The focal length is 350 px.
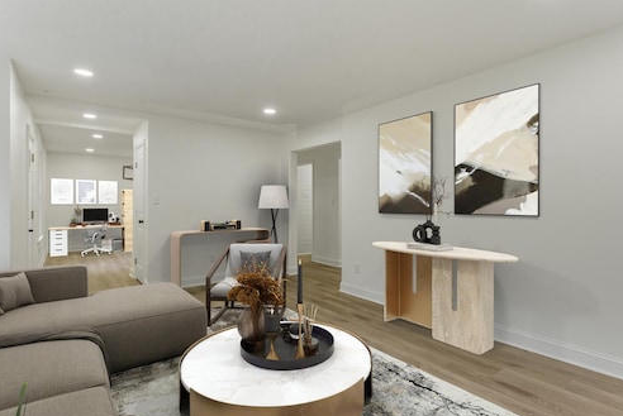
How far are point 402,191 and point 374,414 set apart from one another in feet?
8.35

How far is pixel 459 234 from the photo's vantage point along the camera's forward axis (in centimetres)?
350

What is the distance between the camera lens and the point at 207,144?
17.5 ft

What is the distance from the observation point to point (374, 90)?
388 centimetres

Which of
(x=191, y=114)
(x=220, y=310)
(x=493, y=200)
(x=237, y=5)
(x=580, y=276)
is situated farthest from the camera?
(x=191, y=114)

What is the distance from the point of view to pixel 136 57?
3049 millimetres

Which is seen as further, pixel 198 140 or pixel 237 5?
pixel 198 140

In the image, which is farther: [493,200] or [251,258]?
[251,258]

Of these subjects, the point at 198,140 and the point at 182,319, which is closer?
the point at 182,319

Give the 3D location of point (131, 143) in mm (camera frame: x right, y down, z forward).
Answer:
(-3816, -1374, 7447)

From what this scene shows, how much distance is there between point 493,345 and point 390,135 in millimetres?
2432

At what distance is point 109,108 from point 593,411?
555 cm

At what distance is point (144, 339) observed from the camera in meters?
2.52

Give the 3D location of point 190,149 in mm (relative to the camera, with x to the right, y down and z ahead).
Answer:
(-1778, -862, 5176)

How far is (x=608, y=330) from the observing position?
8.34ft

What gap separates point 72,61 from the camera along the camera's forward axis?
314 cm

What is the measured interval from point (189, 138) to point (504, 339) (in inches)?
181

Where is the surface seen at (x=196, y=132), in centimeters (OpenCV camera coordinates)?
(-170, -113, 523)

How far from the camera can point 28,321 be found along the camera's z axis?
2.27 m

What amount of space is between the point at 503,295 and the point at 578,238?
0.78 meters

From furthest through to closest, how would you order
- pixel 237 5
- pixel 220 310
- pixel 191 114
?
pixel 191 114
pixel 220 310
pixel 237 5

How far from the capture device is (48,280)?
113 inches

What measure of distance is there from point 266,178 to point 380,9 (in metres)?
3.95
